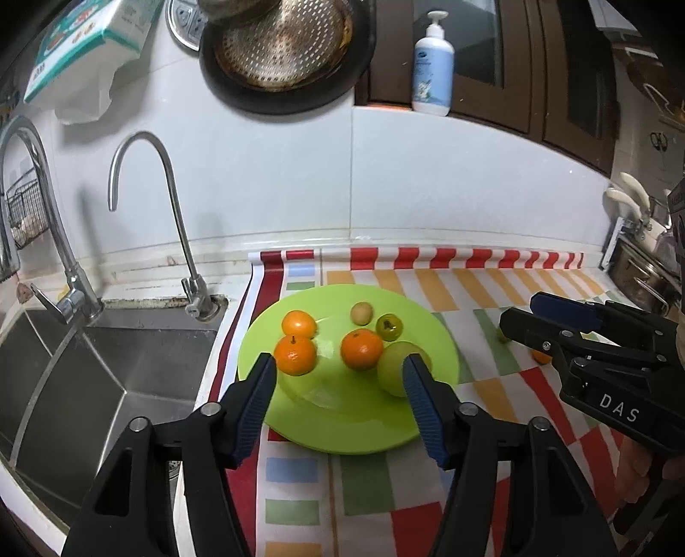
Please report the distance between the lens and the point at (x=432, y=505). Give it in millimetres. About 142 millimeters.
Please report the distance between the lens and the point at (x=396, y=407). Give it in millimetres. About 210 millimeters.
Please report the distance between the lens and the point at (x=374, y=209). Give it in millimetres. About 381 millimeters.
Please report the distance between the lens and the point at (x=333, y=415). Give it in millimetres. About 205 millimeters.
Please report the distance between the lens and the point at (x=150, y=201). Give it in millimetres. About 330 millimeters.
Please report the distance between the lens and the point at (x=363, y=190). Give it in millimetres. About 362 millimeters.
